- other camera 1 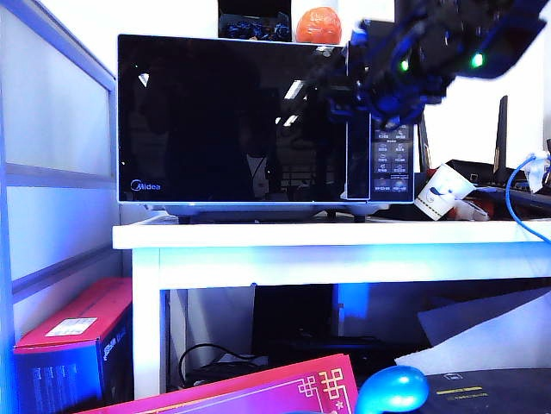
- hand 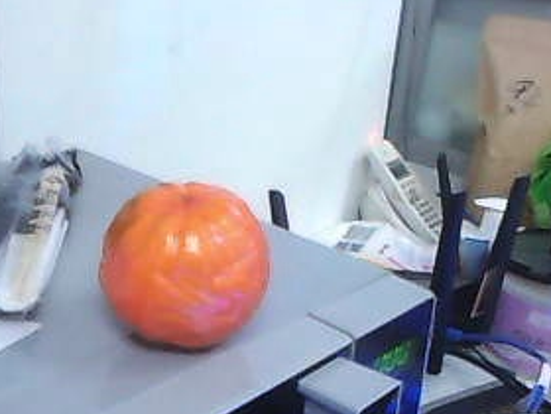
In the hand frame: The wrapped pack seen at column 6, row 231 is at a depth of 488 mm.
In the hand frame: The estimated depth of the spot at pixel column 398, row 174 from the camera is 1177 mm.
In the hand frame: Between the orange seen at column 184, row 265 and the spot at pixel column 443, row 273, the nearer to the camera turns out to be the orange seen at column 184, row 265.
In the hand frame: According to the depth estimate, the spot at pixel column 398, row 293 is 480 mm from the camera.
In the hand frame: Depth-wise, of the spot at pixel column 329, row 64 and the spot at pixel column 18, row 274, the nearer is the spot at pixel column 18, row 274.
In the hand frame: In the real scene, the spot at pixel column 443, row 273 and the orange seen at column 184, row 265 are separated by 450 mm, point to point.
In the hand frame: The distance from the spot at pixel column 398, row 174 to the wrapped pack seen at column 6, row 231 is 757 mm.
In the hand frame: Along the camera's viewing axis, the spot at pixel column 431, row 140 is 1368 mm out.
